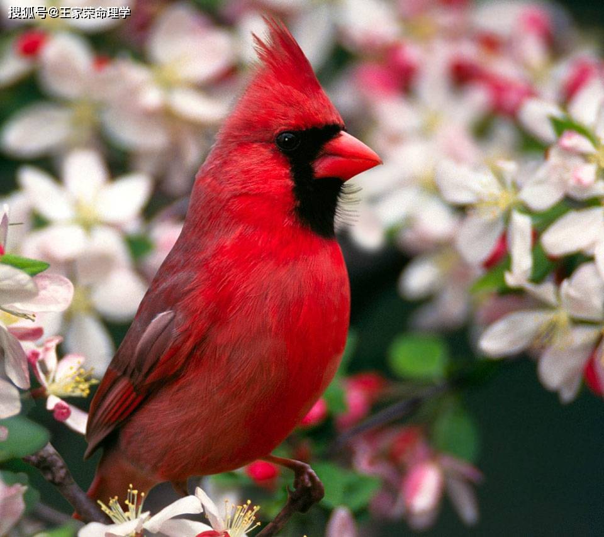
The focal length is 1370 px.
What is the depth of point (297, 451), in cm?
45.7
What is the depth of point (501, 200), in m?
0.46
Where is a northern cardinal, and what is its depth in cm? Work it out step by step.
Pixel: (236, 295)
Opposite edges: (150, 488), (316, 80)
Apparent size = √((316 − 150)² + (488 − 80)²) = 440 px
Real size ≈ 12.3 cm
Distance = focal length × real size / apparent size = 1370 × 12.3 / 440 = 38.3 cm
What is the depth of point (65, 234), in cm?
48.3
